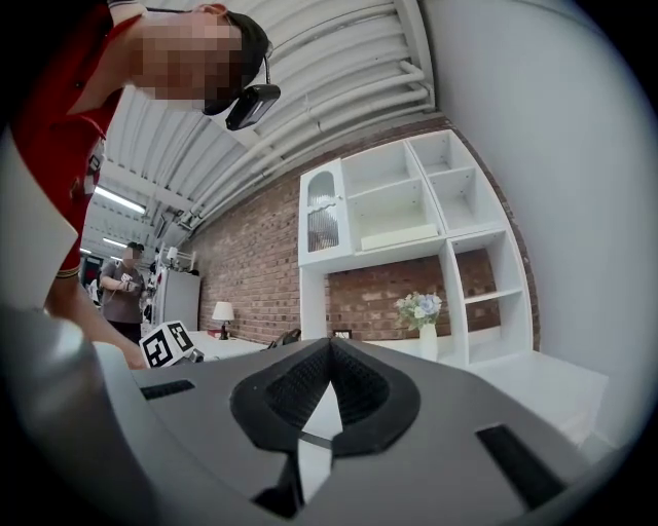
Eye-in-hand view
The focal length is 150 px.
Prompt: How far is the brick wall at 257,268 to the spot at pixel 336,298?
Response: 894 mm

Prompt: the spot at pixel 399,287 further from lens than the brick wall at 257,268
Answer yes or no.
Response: no

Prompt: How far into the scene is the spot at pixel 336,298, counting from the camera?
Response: 1020 mm

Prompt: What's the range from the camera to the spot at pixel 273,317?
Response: 1228 mm

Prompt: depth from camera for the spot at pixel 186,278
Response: 1706 mm

